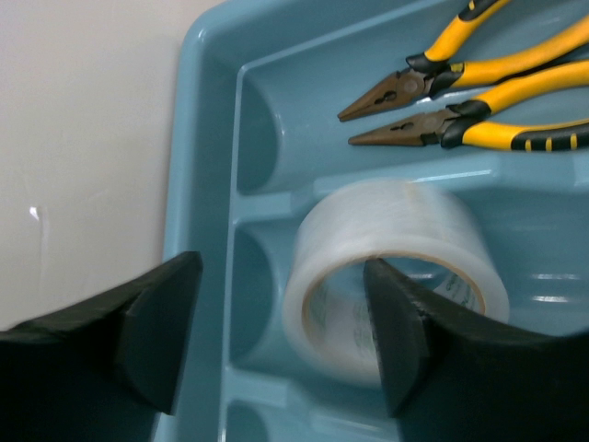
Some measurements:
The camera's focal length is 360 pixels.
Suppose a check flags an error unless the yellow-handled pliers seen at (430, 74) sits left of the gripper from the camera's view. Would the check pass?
no
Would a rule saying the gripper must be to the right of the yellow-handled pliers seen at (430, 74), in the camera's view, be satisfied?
no
